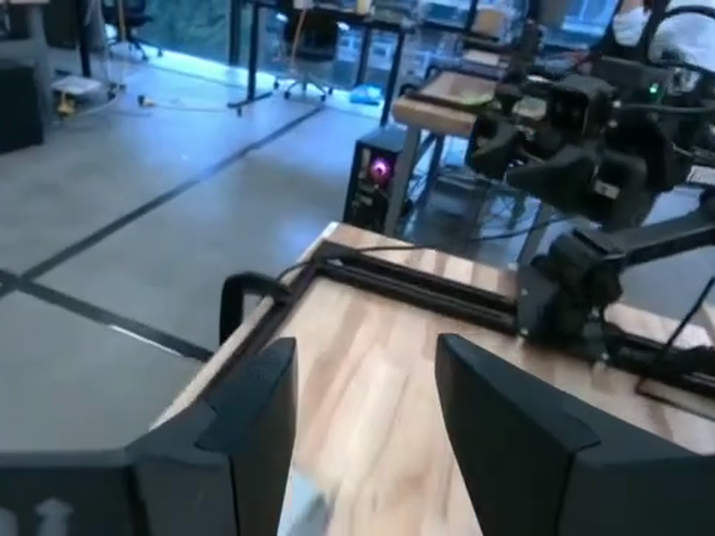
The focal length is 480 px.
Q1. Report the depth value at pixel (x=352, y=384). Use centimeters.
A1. Maybe 56.6 cm.

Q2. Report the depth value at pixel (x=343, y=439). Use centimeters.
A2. Maybe 49.7 cm.

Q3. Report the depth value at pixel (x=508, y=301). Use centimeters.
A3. Maybe 74.9 cm.

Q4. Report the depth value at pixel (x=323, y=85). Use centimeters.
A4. Maybe 483.6 cm.

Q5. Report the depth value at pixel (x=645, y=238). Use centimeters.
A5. Maybe 64.3 cm.

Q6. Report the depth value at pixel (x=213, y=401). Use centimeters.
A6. Maybe 7.2 cm.

